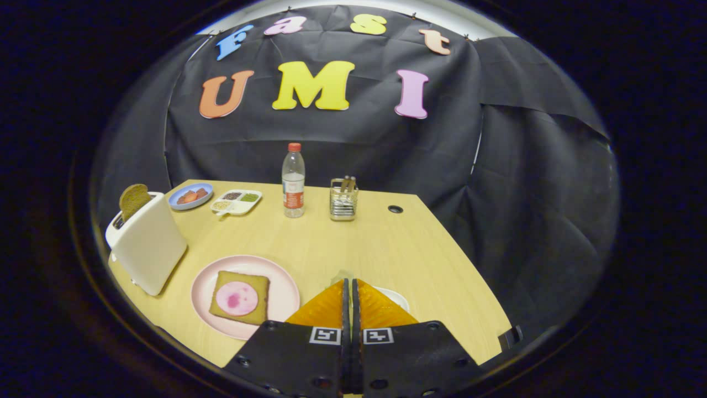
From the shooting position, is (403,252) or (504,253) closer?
(403,252)

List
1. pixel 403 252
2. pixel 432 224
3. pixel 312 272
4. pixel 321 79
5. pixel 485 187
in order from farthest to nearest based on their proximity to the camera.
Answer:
pixel 485 187 > pixel 321 79 > pixel 432 224 > pixel 403 252 > pixel 312 272

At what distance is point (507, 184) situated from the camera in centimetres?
60.7

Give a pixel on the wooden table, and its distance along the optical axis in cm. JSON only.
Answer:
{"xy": [386, 249], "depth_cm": 42.0}

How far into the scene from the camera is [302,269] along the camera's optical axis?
1.047 ft

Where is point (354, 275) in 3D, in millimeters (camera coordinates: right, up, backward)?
(-7, -164, -328)

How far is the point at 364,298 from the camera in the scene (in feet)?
0.348

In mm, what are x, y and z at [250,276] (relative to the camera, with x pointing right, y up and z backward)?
(-193, -151, -247)

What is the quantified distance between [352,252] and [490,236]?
2.420ft

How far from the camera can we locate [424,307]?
0.842 ft

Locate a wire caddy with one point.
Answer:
[343,200]

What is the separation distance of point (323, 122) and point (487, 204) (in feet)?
3.009

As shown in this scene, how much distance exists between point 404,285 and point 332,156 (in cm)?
68.7

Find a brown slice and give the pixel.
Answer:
(133, 200)

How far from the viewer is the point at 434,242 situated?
45.8cm

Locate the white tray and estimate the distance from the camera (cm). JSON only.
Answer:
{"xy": [399, 298], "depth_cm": 26.8}

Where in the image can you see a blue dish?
(190, 196)

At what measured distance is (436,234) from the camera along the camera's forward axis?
1.635 feet

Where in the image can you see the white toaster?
(149, 249)

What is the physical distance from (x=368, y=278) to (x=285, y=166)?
364mm

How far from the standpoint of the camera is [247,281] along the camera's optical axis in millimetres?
233

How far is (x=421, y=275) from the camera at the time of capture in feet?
1.120

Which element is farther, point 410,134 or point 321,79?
point 410,134
